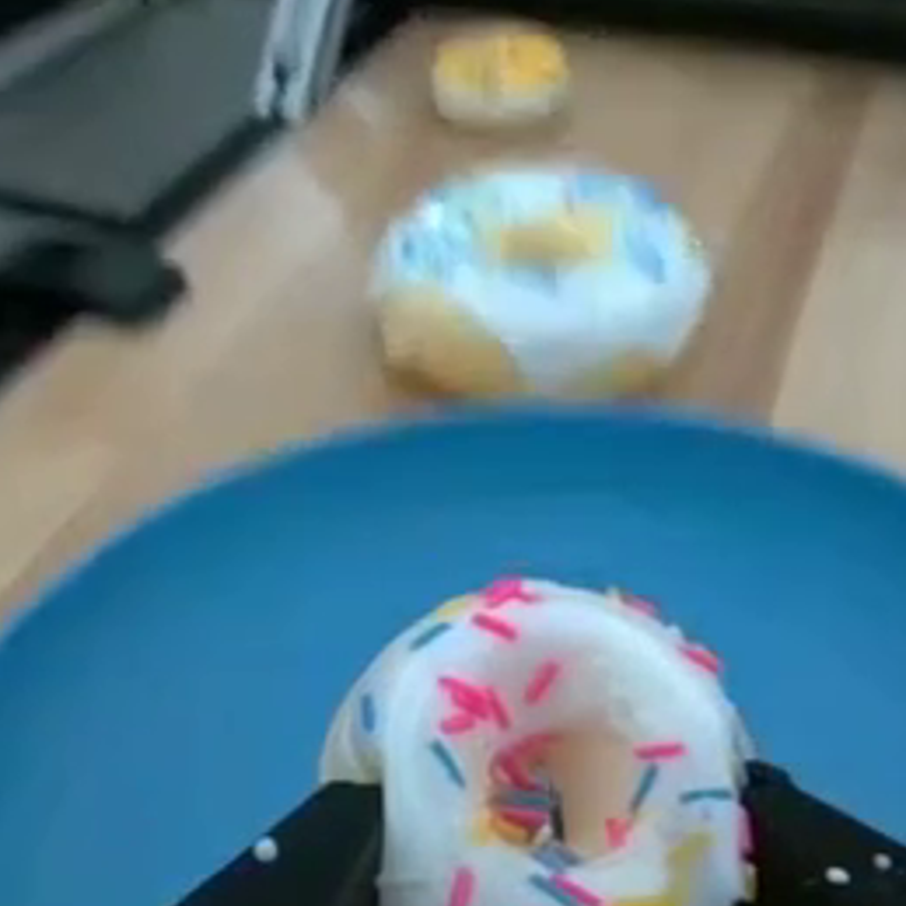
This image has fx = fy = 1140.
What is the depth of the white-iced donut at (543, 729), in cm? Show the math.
True size: about 2.9 cm
Opposite edges: (386, 843), (743, 843)
Size in the image = 743 - 386 = 357 px
Distance from the camera = focal length * true size / size in the image = 1140 * 2.9 / 357 = 9.3 cm
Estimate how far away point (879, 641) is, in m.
0.193
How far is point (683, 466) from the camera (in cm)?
21.1
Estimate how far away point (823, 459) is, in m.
0.203
